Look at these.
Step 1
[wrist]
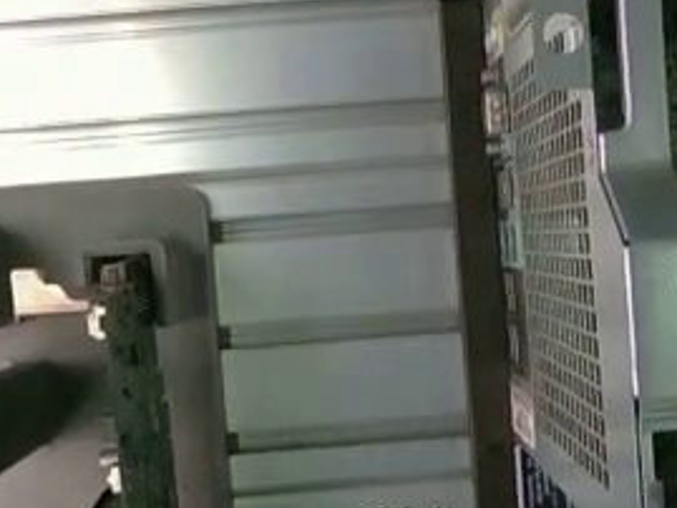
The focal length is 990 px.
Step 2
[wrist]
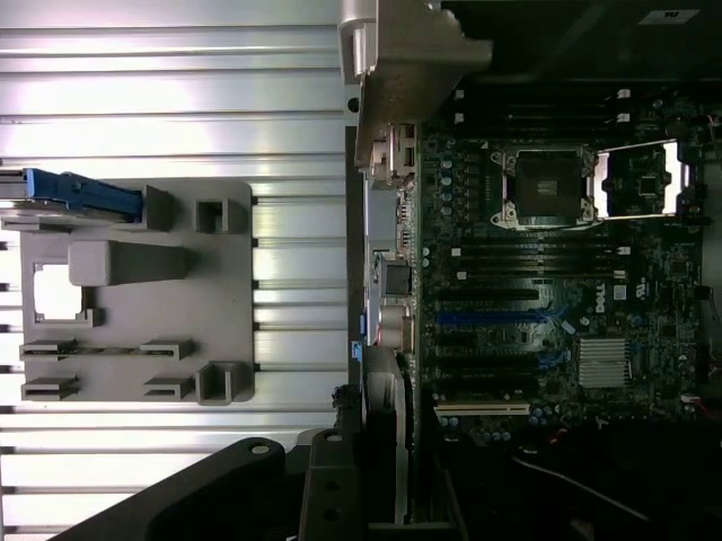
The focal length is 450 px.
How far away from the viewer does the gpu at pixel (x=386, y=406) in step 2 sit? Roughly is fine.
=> 13 cm
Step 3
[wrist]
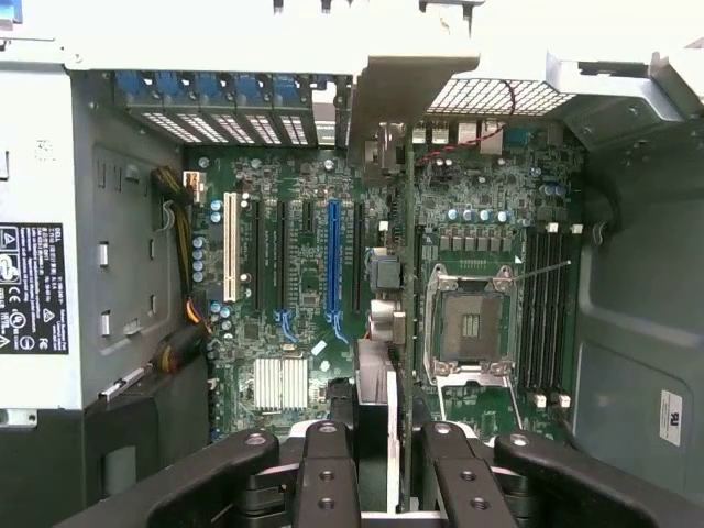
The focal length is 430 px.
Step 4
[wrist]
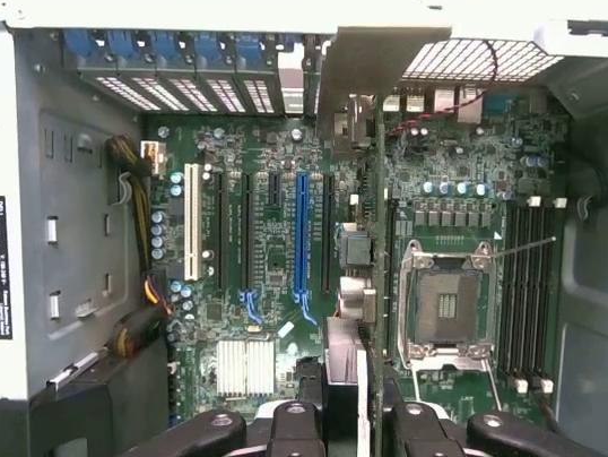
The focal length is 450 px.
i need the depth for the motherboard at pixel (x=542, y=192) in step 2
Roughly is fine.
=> 39 cm
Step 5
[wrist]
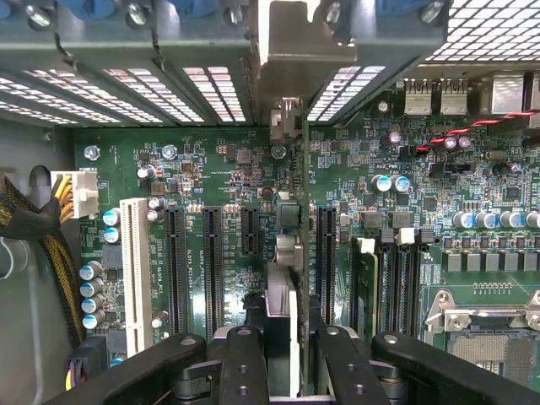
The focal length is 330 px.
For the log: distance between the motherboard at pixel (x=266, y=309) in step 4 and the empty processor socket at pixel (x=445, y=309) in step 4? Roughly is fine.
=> 14 cm
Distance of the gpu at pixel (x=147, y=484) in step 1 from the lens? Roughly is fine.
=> 31 cm
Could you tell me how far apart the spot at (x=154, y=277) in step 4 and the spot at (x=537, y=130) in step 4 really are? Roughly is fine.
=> 31 cm
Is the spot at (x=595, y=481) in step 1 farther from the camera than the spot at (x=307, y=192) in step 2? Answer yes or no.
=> no
